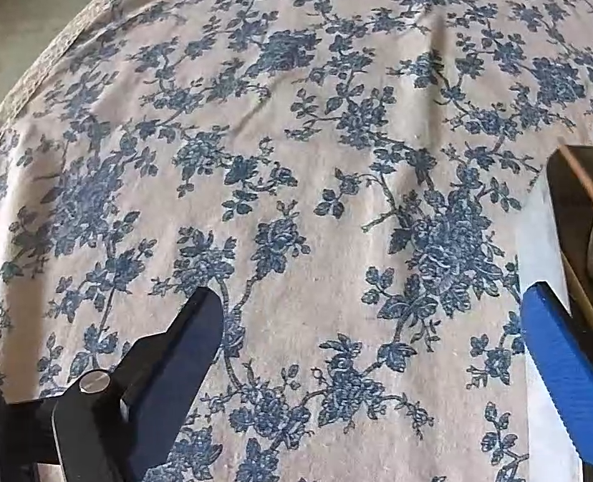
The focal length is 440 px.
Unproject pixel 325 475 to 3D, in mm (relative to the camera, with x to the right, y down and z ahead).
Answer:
(9, 107, 180)

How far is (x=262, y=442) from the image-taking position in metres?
0.190

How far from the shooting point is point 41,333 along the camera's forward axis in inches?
8.75

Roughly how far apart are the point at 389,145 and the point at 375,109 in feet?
0.120

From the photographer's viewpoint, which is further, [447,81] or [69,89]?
[69,89]

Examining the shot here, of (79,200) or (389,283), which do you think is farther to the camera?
(79,200)

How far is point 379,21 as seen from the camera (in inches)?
13.96

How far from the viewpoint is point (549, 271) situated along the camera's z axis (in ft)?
0.563

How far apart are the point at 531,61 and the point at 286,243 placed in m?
0.268

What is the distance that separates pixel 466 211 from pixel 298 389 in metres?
0.140

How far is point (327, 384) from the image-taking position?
0.202m

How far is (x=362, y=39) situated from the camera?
0.340 meters

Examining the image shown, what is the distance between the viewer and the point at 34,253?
248 mm

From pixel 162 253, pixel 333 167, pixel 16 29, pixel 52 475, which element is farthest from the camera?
pixel 16 29

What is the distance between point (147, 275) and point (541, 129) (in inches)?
11.00

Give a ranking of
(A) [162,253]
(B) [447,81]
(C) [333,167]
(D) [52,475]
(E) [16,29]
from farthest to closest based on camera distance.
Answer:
(E) [16,29]
(B) [447,81]
(C) [333,167]
(A) [162,253]
(D) [52,475]

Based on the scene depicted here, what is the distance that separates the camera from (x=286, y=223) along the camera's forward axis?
0.824 ft

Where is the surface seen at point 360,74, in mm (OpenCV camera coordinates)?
(47, -126, 315)

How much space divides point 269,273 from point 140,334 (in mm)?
78

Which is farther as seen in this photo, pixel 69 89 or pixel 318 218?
pixel 69 89

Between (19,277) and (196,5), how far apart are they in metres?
0.308

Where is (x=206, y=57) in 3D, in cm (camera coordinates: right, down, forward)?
(-7.9, -14.8, 34.0)

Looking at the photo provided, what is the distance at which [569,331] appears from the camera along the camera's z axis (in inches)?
3.37
